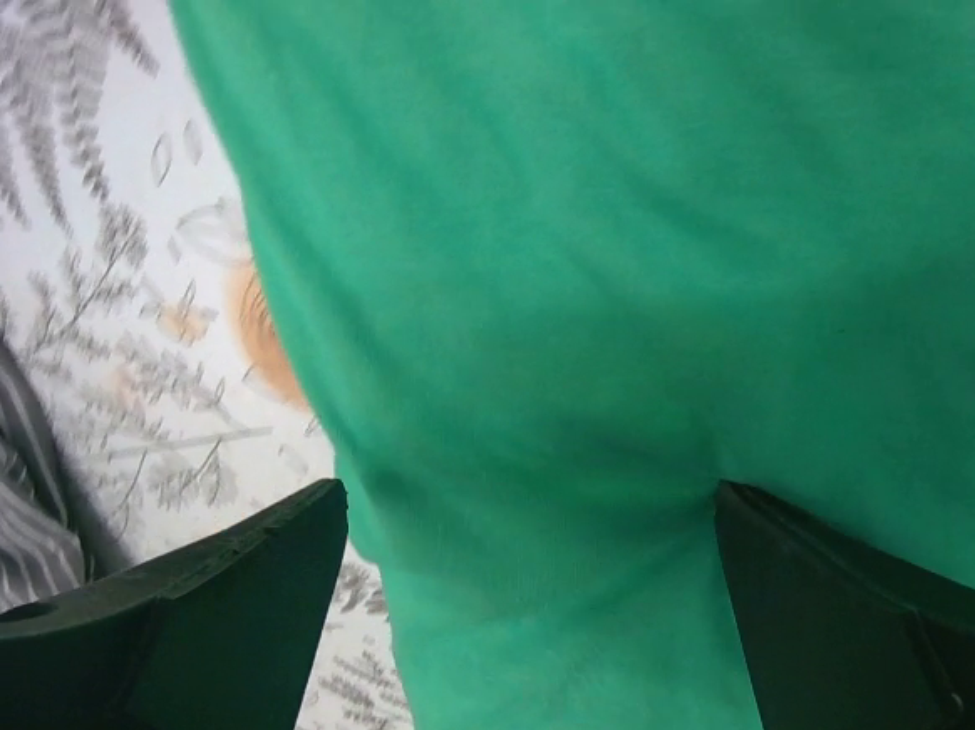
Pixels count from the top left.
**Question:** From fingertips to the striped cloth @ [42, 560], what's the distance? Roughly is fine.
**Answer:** Something like 208 millimeters.

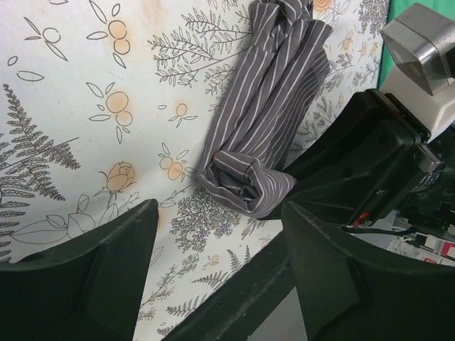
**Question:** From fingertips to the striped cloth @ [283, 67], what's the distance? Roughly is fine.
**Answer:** Something like 127 millimeters.

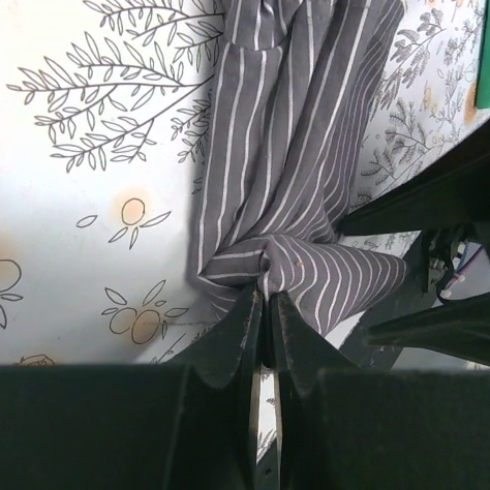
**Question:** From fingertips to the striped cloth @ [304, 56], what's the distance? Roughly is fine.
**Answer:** Something like 85 millimeters.

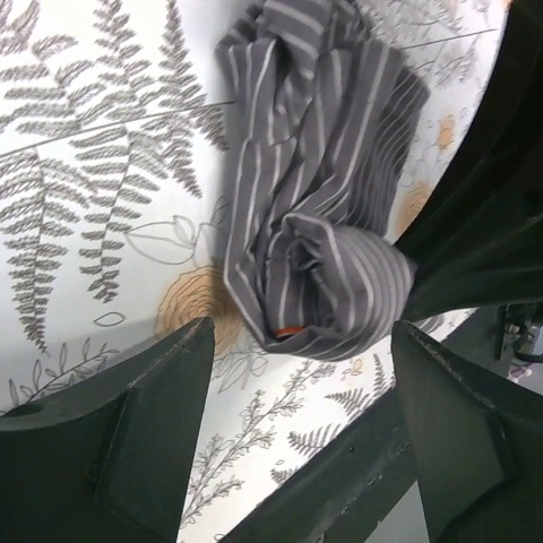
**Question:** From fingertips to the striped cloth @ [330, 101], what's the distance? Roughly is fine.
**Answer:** Something like 78 millimeters.

